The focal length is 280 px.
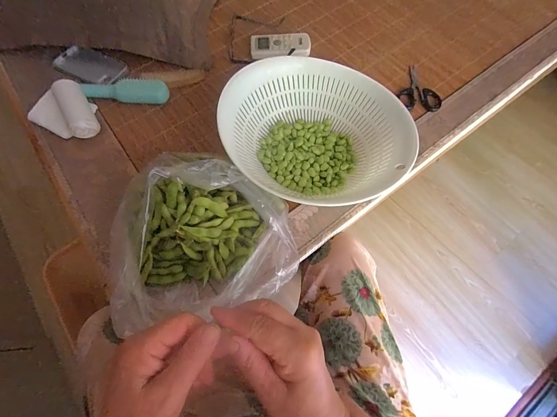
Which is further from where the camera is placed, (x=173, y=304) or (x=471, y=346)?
(x=471, y=346)

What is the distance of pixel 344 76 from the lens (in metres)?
0.46

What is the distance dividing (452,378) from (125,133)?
101.3 centimetres

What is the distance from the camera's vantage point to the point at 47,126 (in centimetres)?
52.0

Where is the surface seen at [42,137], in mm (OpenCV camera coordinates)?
(-439, -132, 524)

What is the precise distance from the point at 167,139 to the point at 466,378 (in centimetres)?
97.7

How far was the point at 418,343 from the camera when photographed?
810mm

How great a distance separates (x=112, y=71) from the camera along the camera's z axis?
0.59 meters

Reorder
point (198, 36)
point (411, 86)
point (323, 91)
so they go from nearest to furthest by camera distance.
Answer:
point (323, 91) → point (411, 86) → point (198, 36)

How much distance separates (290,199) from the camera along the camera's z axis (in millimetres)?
388

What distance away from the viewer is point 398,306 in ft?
2.78

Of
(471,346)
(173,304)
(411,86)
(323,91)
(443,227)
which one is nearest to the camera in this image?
(173,304)

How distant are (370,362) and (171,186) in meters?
0.36

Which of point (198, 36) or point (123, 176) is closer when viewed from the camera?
point (123, 176)

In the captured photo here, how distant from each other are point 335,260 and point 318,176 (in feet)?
0.44

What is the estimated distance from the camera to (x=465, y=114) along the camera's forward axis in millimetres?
518

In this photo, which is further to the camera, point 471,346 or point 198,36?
point 471,346

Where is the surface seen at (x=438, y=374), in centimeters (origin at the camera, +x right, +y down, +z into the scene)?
(44.2, 45.9, 77.6)

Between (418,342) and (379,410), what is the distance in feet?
1.81

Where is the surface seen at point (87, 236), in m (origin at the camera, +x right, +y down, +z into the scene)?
(-0.295, 0.043, 0.434)

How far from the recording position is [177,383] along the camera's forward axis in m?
0.21

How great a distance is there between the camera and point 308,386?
21.5cm

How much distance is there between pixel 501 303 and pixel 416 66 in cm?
76.5
